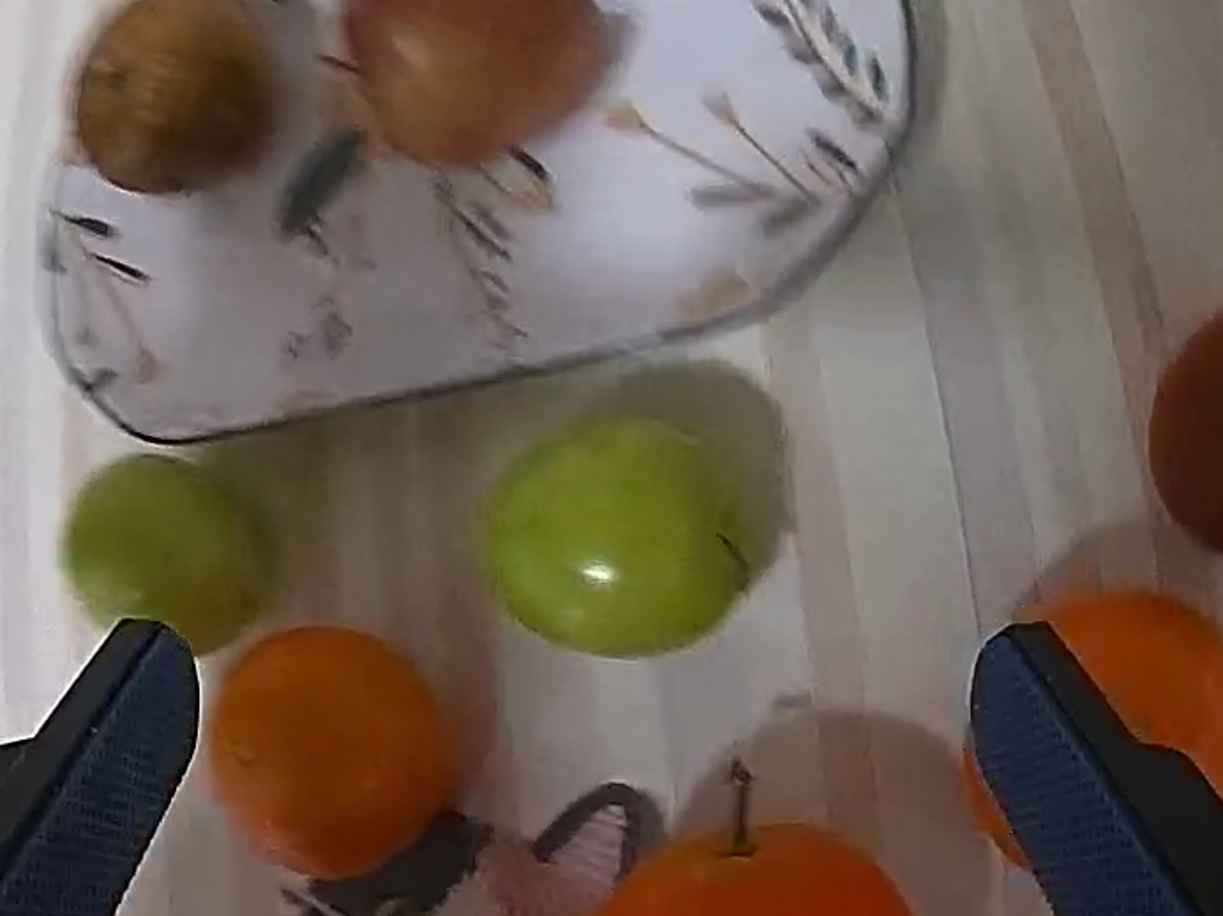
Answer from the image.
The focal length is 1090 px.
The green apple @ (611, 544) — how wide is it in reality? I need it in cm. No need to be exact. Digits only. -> 6
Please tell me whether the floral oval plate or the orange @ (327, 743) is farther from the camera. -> floral oval plate
